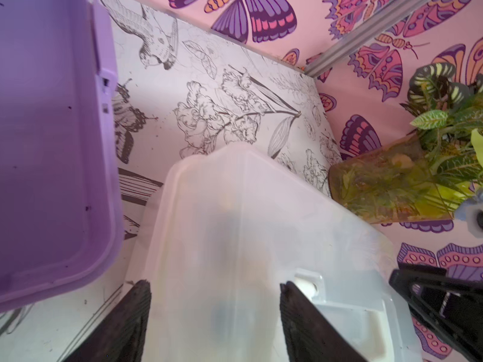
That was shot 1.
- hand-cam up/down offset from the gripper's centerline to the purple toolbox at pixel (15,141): Up 0.042 m
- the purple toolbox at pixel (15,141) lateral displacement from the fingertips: Left 0.153 m
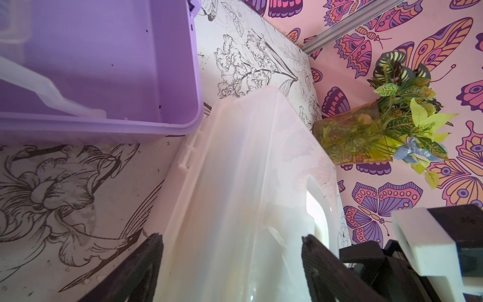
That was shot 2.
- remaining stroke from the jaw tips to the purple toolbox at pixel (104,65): 0.117 m
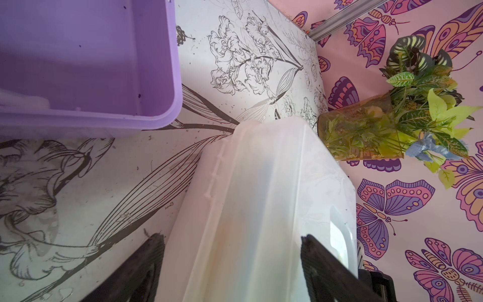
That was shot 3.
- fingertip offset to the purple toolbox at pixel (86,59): Left 0.127 m, up 0.086 m, forward 0.100 m
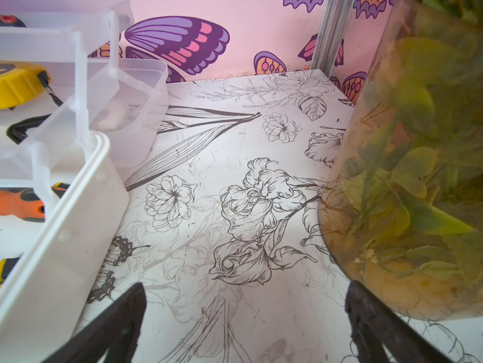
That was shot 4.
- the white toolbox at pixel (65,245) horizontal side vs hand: Left
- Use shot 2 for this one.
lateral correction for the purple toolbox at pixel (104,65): Left
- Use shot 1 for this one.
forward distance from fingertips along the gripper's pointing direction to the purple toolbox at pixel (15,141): 0.086 m
